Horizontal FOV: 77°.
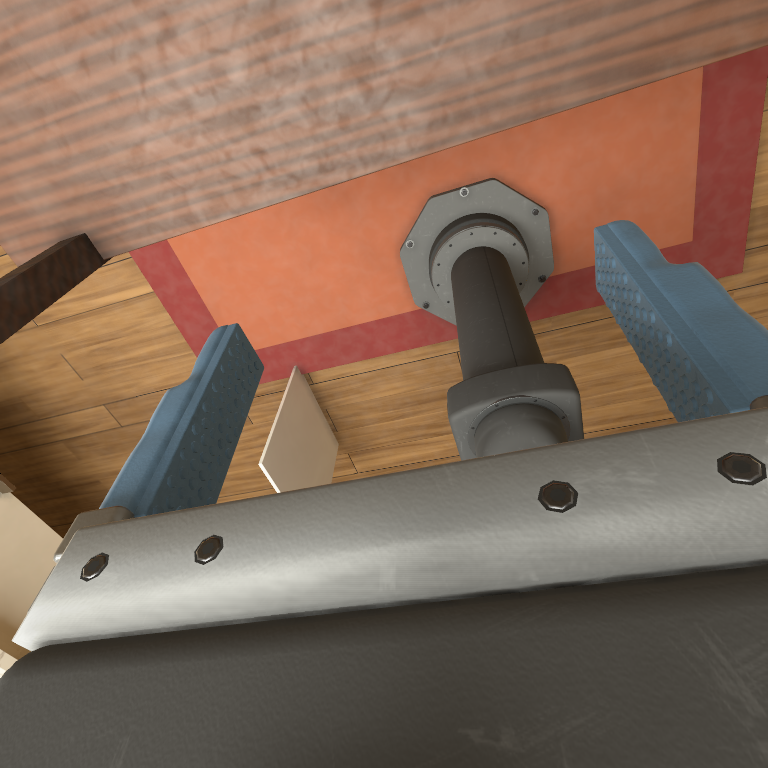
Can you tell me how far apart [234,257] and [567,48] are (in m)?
1.220

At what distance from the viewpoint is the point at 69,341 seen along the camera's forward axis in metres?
1.824

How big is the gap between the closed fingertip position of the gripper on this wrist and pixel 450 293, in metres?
1.343

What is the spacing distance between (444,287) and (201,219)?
2.868 feet

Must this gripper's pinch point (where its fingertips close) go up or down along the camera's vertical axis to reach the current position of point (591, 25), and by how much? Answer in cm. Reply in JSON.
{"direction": "up", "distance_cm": 37.5}

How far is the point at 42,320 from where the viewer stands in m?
1.774

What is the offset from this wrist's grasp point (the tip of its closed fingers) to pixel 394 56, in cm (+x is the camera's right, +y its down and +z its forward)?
(0.4, -36.0, 41.3)

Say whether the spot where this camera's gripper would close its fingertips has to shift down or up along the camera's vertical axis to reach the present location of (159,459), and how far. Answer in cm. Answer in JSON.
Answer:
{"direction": "down", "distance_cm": 4.3}

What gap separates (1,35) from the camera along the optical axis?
1.892 feet

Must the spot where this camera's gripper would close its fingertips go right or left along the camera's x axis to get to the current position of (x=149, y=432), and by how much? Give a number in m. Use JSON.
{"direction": "left", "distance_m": 0.069}

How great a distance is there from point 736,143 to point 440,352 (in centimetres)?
101.7

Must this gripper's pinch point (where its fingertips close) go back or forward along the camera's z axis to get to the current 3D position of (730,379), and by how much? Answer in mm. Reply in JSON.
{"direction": "back", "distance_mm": 70}

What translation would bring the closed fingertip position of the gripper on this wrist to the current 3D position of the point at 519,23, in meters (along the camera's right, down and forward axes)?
(0.144, -0.379, 0.388)

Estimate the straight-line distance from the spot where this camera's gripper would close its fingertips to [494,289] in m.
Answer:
1.045

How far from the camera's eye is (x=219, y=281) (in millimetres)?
1611

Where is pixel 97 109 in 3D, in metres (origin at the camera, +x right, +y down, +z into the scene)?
(-0.368, -0.352, 0.619)

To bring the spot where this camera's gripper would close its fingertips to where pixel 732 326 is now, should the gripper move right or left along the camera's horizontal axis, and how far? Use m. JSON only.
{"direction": "right", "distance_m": 0.057}

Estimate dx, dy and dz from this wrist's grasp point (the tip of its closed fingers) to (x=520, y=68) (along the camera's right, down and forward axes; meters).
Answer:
(0.152, -0.345, 0.413)

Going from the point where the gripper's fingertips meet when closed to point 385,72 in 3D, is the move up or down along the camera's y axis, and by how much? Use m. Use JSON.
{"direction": "up", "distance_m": 0.347}

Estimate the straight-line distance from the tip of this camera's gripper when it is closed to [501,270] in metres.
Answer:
1.165
